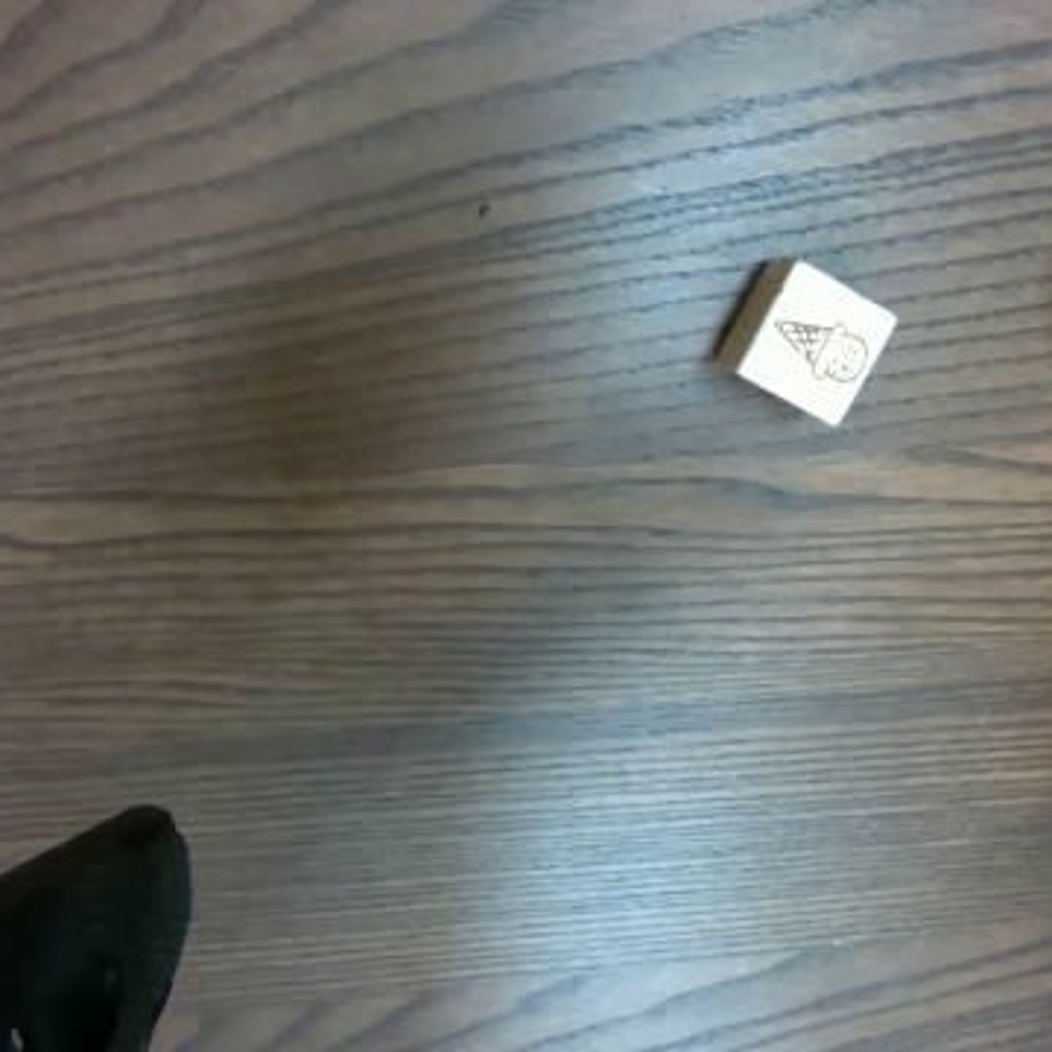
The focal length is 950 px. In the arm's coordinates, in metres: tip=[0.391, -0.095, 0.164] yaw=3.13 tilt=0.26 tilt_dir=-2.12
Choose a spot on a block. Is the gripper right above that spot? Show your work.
Block: at (813, 331)
Spot straight below the gripper: (582, 504)
Gap right in the image ≈ 0.053 m
Gap up in the image ≈ 0.049 m
Image right, in the arm's axes = (cos(yaw), sin(yaw)) = (cos(3.13), sin(3.13)) = (-1.000, 0.012)
Image up, in the arm's axes = (-sin(yaw), cos(yaw)) = (-0.012, -1.000)
Move = gap right · image right + gap up · image up = 0.053 · (-1.000, 0.012) + 0.049 · (-0.012, -1.000) = (-0.054, -0.048) m
Goal = tip + move = (0.391, -0.095) + (-0.054, -0.048) = (0.337, -0.143) m
Length of the move = √((-0.054)² + (-0.048)²) = 0.072 m
Lined up (within 0.02 m)? 0.072 ≥ 0.02, so no
